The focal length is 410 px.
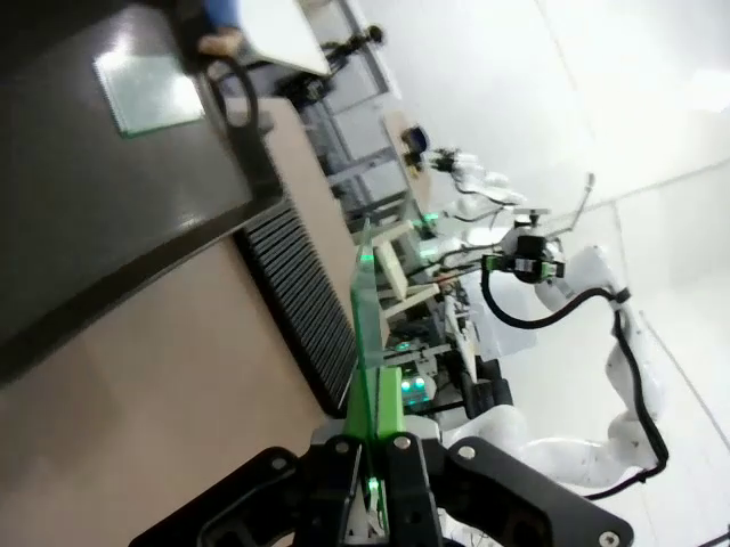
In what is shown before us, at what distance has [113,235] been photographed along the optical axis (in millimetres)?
332

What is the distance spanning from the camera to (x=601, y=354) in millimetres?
3556

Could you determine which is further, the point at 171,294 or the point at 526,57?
the point at 526,57

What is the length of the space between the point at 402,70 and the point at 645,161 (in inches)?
101.66

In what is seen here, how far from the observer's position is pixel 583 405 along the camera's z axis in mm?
3150

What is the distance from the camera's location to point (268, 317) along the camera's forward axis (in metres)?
0.538

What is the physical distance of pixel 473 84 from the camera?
3480 mm

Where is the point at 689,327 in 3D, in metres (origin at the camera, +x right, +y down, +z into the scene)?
(3.200, 0.474, 3.171)

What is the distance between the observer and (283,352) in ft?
1.781

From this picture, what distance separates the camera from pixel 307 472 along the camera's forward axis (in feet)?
0.323

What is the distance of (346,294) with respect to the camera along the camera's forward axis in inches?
31.84

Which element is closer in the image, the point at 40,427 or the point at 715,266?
the point at 40,427

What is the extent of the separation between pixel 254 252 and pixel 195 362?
182 millimetres

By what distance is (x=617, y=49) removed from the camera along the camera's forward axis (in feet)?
9.768

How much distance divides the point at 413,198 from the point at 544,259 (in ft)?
4.991

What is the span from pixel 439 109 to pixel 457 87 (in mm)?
285

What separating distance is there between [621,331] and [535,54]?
3465 mm

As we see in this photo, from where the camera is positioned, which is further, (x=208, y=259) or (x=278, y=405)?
(x=278, y=405)

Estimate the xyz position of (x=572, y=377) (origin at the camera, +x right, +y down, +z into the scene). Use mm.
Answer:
(1951, 925, 3492)

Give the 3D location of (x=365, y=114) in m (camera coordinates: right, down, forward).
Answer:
(0.008, -1.454, 3.453)

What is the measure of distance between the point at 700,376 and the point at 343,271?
357.2 cm

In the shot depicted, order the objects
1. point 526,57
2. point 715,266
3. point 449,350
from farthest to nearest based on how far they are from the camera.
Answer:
point 715,266
point 526,57
point 449,350

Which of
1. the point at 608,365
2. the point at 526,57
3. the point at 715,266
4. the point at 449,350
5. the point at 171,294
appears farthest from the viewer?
the point at 715,266
